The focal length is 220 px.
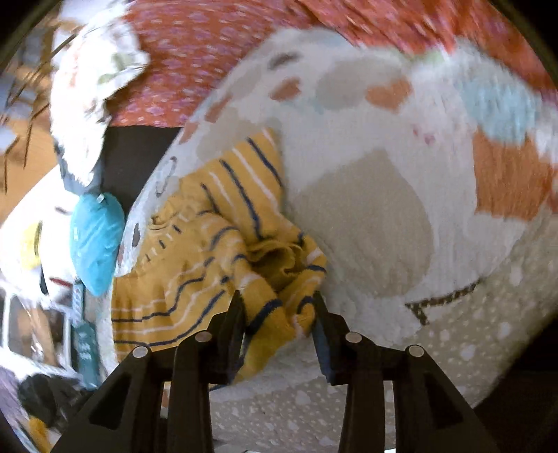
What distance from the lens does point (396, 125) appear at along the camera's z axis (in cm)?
15.5

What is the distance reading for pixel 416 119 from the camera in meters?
0.142

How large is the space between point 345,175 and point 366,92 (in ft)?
0.377

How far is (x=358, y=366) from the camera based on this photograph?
0.199 feet

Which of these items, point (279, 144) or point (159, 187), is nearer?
point (279, 144)

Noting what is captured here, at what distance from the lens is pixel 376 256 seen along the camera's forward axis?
0.145m

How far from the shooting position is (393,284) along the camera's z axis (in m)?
0.131

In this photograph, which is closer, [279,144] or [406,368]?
[406,368]

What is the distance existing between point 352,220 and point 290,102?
0.674ft

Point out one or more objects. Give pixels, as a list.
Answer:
- sweater (227, 251)

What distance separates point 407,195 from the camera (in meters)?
0.139

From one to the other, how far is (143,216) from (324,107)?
52.0cm

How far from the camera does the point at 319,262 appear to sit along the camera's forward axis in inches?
6.12

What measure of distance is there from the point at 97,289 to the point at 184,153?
0.613 metres

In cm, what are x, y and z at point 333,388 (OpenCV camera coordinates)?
(4.5, 11.5, 13.2)

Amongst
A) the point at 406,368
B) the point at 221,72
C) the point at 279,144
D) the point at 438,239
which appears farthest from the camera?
the point at 221,72

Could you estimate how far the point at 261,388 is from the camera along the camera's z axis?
6.70 inches

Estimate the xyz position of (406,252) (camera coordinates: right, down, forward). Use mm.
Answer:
(92, 9, 131)
